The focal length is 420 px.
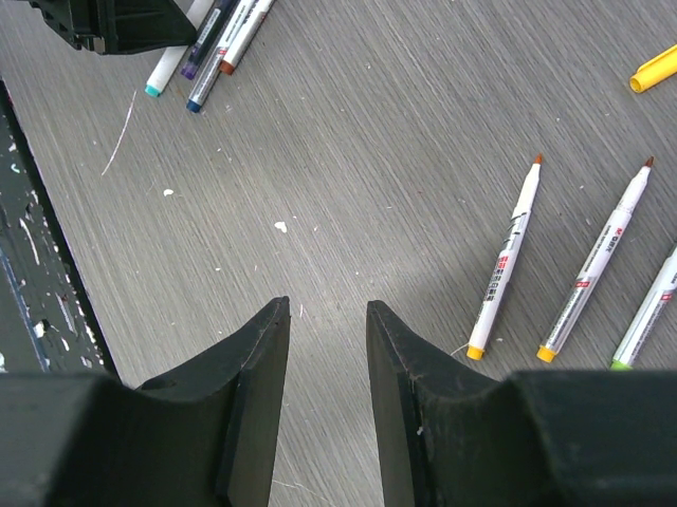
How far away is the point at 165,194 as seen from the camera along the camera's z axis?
34.3 centimetres

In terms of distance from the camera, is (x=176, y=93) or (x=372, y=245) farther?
(x=176, y=93)

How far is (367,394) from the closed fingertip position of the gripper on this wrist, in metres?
0.163

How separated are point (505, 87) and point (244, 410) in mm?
272

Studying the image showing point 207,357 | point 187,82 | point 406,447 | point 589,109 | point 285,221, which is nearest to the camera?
point 406,447

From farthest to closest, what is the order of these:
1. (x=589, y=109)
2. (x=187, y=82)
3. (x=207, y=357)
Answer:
(x=187, y=82) > (x=589, y=109) > (x=207, y=357)

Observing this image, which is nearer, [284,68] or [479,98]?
[479,98]

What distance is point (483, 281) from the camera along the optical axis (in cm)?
27.0

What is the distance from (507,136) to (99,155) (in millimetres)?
334

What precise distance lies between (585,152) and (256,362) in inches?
10.06

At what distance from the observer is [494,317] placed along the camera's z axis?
26.0 cm

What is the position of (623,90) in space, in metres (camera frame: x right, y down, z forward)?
(0.177, -0.102, 0.250)

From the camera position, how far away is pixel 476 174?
0.273 meters

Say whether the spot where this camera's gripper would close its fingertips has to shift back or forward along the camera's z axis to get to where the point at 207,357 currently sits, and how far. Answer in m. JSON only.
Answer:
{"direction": "back", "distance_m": 0.058}

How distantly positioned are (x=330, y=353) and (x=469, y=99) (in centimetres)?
19.8

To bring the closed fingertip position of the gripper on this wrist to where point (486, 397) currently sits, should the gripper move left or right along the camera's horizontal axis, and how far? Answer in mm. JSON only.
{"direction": "right", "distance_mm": 17}

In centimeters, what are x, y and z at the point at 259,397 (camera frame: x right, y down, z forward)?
(-1.6, 3.0, 8.8)

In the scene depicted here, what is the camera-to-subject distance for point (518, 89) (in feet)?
0.874

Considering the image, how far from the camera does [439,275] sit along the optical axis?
0.278m

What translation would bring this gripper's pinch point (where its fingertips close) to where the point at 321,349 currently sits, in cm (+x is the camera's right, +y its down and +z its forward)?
(-0.6, 4.8, 15.1)

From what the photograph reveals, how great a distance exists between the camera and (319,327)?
30.2 cm

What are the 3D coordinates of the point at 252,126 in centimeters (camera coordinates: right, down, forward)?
(-6.2, -10.3, 32.2)

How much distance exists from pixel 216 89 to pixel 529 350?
30.0cm

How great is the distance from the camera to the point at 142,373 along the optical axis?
34.5cm

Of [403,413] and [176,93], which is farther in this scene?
[176,93]

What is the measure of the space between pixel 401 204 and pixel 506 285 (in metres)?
0.087

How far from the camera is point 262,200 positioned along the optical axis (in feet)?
1.041
